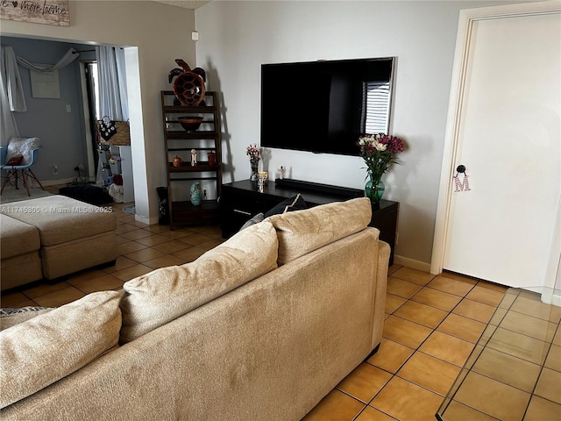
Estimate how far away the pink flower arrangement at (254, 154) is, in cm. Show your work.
Endpoints: (253, 144), (253, 162)
Real size ≈ 18.3 cm
Apparent size = 162 - 144 = 18 px
Focal length ≈ 420 px
Distance from the camera = focal length · real size / apparent size = 420 · 18.3 / 18 = 427.0 cm
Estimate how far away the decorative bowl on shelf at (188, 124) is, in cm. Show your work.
Endpoints: (178, 120), (202, 120)
Real size ≈ 26.5 cm
Apparent size = 202 - 178 = 24 px
Distance from the camera = focal length · real size / apparent size = 420 · 26.5 / 24 = 463.8 cm
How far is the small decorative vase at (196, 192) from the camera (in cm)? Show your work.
Endpoints: (195, 182), (196, 206)
Real size ≈ 27.2 cm
Apparent size = √((196 - 195)² + (206 - 182)²) = 24 px
Distance from the camera = focal length · real size / apparent size = 420 · 27.2 / 24 = 476.0 cm
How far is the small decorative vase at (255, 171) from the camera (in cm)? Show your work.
Endpoints: (254, 159), (254, 181)
Real size ≈ 21.8 cm
Apparent size = 181 - 159 = 22 px
Distance from the camera = focal length · real size / apparent size = 420 · 21.8 / 22 = 416.2 cm
